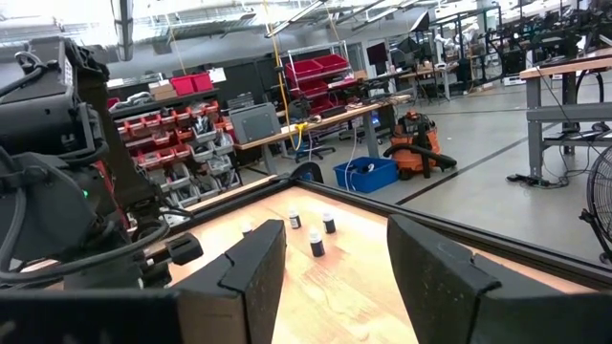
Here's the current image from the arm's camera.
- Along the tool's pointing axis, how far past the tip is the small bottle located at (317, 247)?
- 0.304 m
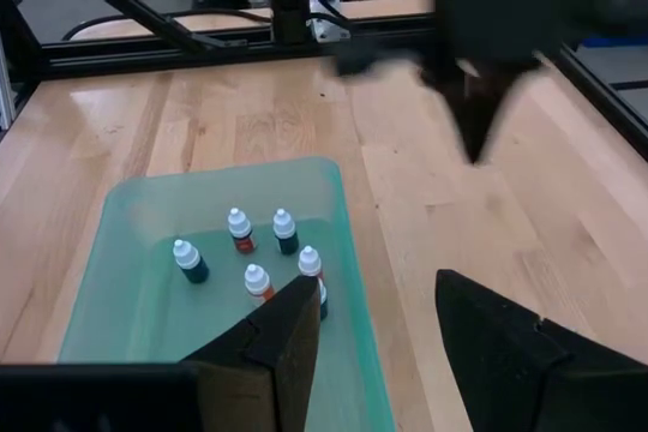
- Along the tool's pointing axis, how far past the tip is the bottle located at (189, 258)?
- 0.175 m
